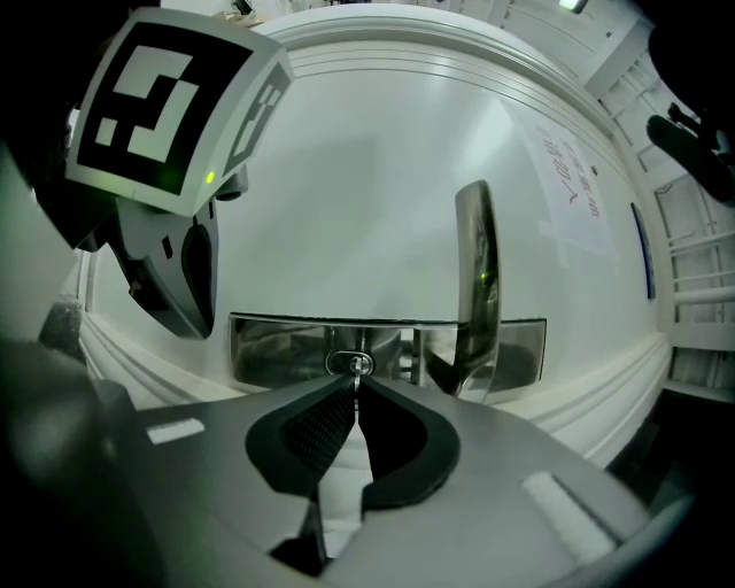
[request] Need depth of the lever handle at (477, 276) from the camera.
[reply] 84 mm
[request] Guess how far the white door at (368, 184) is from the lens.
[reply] 157 mm
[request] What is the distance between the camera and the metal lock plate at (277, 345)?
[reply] 138 mm
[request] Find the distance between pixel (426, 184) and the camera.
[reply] 155 mm
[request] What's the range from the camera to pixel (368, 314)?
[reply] 147 mm
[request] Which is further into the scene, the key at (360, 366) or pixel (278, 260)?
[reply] Pixel (278, 260)
